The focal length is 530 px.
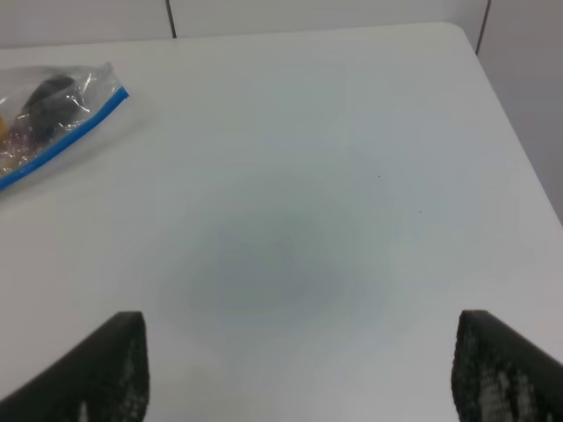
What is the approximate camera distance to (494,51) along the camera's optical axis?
710 millimetres

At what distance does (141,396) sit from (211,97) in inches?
18.68

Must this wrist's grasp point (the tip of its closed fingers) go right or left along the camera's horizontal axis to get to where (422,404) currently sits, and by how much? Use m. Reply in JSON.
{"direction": "right", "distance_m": 0.085}

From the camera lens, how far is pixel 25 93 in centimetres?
55.3

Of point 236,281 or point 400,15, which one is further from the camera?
point 400,15

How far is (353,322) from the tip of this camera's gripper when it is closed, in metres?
0.267

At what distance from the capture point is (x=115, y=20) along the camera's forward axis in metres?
0.634

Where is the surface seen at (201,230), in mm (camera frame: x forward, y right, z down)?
(435, -66, 15)

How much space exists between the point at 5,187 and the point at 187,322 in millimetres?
220

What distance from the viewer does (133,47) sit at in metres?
0.629

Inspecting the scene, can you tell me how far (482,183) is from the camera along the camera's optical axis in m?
0.469

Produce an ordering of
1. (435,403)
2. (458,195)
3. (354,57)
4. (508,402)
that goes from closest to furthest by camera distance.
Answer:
(508,402) → (435,403) → (458,195) → (354,57)

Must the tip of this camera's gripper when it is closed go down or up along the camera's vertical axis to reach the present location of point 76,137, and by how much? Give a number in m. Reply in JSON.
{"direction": "up", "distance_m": 0.092}

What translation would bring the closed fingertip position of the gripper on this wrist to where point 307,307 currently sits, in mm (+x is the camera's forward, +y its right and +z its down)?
(266, 15, 39)

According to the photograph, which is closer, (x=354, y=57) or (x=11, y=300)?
(x=11, y=300)

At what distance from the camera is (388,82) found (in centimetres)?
57.5

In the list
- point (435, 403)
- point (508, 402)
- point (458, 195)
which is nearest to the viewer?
point (508, 402)

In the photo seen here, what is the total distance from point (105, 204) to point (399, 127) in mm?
282

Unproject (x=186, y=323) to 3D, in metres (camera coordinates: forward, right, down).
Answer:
(0.379, -0.069, 0.079)

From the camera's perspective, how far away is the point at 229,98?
55.9 centimetres

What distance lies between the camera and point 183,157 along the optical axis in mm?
496

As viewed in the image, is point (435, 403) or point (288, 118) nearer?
point (435, 403)

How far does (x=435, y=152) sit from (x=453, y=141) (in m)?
0.026

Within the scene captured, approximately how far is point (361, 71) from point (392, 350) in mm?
334

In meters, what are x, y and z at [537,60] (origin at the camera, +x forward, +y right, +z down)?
(0.724, 0.339, -0.203)

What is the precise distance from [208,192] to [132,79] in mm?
199

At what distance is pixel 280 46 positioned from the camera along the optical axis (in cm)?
62.7
